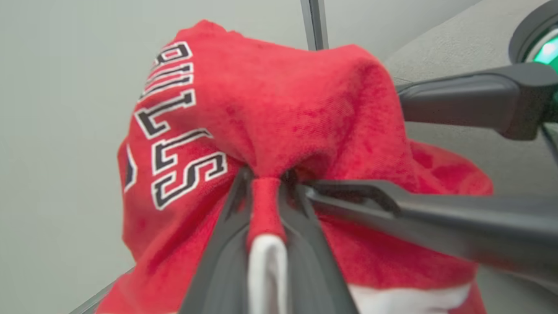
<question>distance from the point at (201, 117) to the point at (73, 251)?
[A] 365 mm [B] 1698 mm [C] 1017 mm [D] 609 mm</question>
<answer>D</answer>
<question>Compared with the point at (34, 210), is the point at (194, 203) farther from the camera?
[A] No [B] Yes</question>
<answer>A</answer>
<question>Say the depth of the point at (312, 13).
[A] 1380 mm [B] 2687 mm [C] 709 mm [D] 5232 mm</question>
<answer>C</answer>
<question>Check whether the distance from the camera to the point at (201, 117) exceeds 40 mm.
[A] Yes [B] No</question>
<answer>A</answer>
